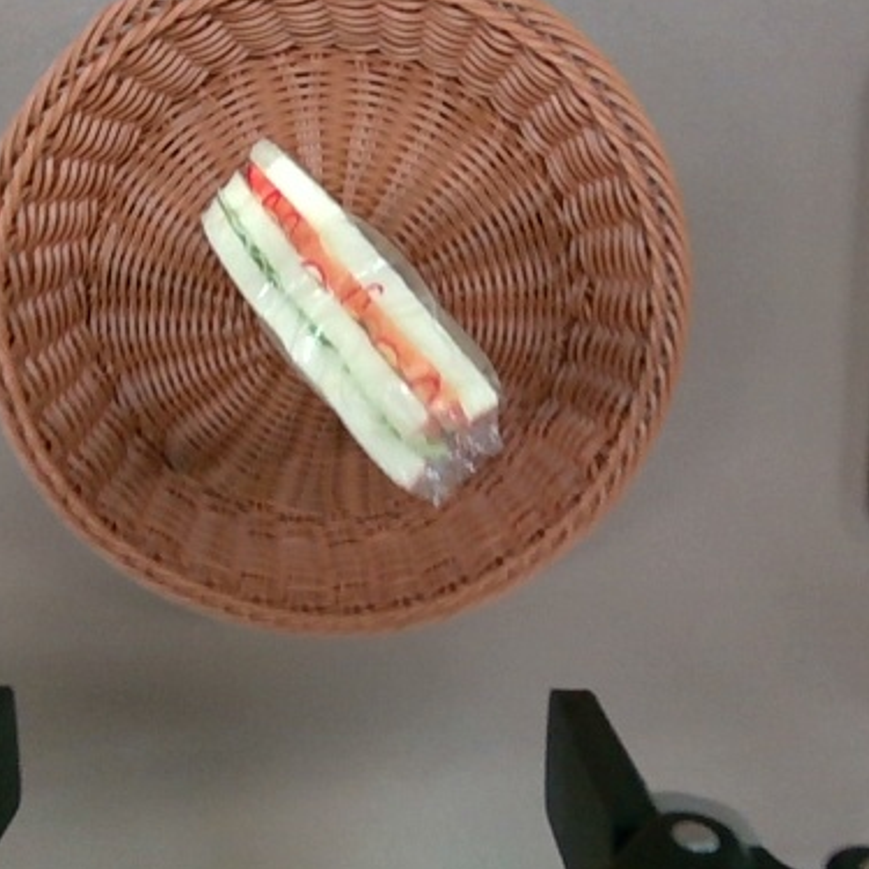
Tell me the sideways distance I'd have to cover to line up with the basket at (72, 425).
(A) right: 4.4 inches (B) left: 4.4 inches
(B)
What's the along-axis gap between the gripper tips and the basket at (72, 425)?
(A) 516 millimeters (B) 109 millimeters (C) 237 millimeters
(C)
